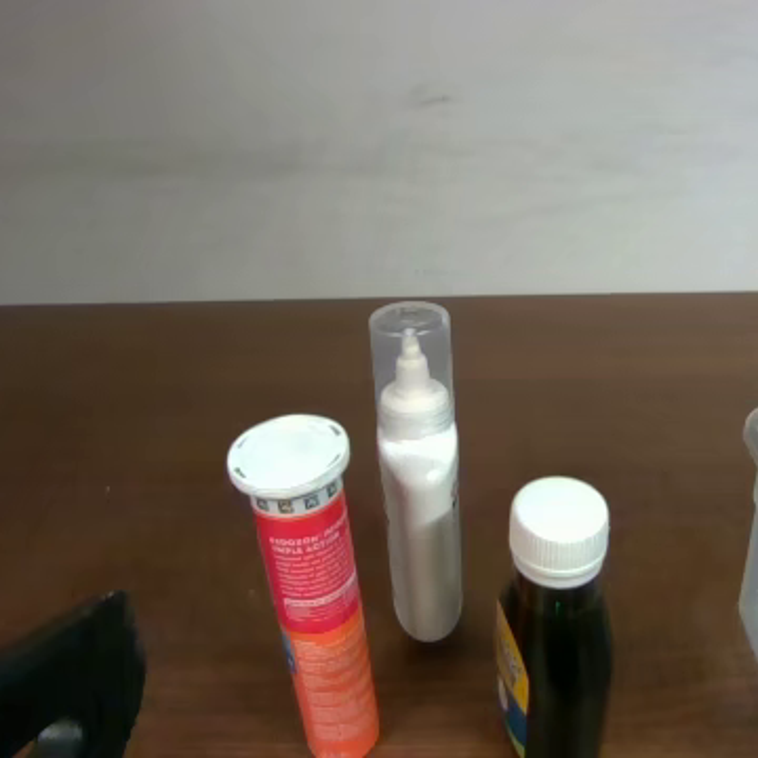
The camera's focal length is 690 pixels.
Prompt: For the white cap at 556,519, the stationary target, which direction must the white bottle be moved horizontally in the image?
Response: right

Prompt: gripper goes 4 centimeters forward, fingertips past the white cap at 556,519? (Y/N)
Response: N.

